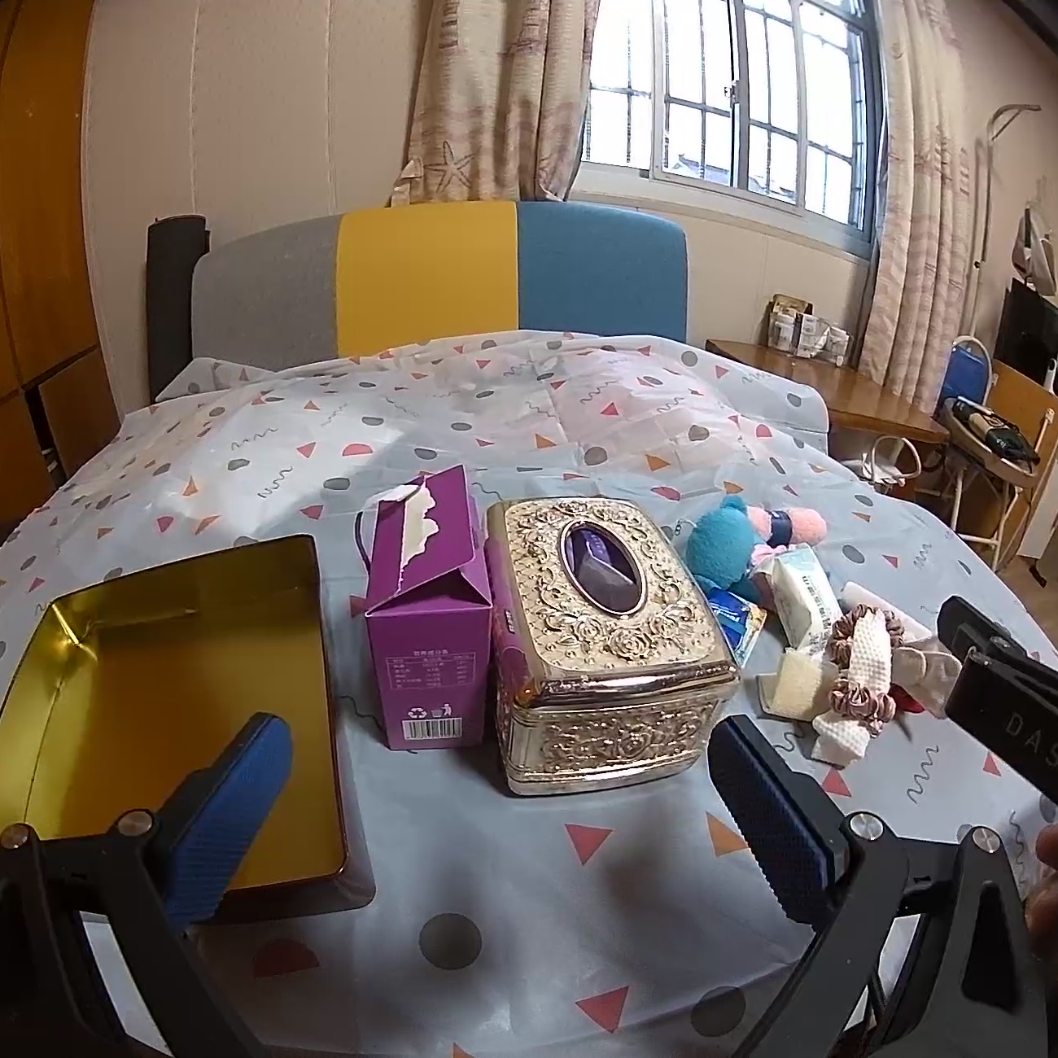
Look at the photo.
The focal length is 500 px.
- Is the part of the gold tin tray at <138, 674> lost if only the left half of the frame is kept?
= no
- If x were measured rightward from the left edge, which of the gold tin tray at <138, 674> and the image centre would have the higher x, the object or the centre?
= the centre
